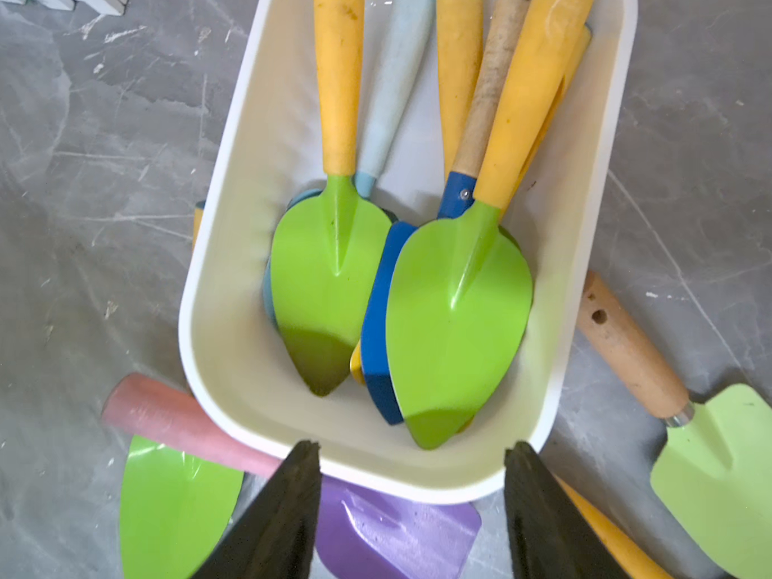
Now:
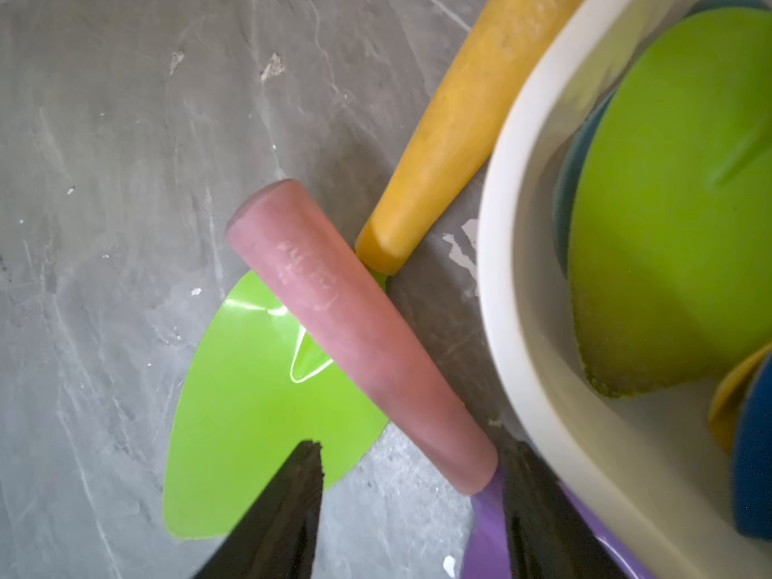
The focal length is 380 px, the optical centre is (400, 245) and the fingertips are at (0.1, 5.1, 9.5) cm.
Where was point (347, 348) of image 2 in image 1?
[188, 442]
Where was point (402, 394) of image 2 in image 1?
[228, 450]
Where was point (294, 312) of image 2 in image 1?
[157, 439]
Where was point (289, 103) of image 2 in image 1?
[127, 323]
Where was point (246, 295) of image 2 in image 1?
[139, 445]
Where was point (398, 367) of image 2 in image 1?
[219, 439]
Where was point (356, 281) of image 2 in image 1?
[181, 407]
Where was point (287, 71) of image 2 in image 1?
[119, 306]
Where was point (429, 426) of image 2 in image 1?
[250, 458]
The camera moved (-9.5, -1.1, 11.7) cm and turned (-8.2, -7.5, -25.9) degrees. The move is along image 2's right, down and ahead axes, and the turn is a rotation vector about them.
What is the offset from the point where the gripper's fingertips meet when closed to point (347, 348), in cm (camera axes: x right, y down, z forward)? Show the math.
Match in image 1: (188, 442)
Lens distortion: small
Corrected for the turn = (188, 442) rotated by (8.2, 7.5, 25.9) degrees = (210, 281)
Shift in x = 210 − 347 = -137 px
Pixels from centre = 210 − 400 = -190 px
Depth = (focal length × move right − pixels from centre × move ahead) / shift = (380 × (-9.5) − (-190) × 11.7) / (-137) = (-3610 − (-2223)) / (-137) = -1387 / (-137) = 10.1 cm
Right of the camera = (x − centre x) × depth / focal length = (347 − 400) × 10.1 / 380 = -1.4 cm
Down from the camera = (y − centre y) × depth / focal length = (348 − 245) × 10.1 / 380 = 2.7 cm
From the fingertips = (right, down, depth) − fingertips = (-1.4, 2.7, 10.1) − (0.1, 5.1, 9.5) = (-1.5, -2.4, 0.6) cm
Between the fingers? no
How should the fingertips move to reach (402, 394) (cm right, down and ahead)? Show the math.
Match in image 1: (228, 450)
Lens distortion: small
Corrected for the turn = (228, 450) rotated by (8.2, 7.5, 25.9) degrees = (238, 303)
Shift in x = 238 − 402 = -164 px
Pixels from centre = 238 − 400 = -162 px
Depth = (focal length × move right − pixels from centre × move ahead) / shift = (380 × (-9.5) − (-162) × 11.7) / (-164) = (-3610 − (-1895.4)) / (-164) = -1714.6 / (-164) = 10.5 cm
Right of the camera ≈ 0.1 cm
Down from the camera ≈ 3.8 cm
From the fingertips = (right, down, depth) − fingertips = (0.1, 3.8, 10.5) − (0.1, 5.1, 9.5) = (0.0, -1.3, 1.0) cm
Between the fingers? maybe
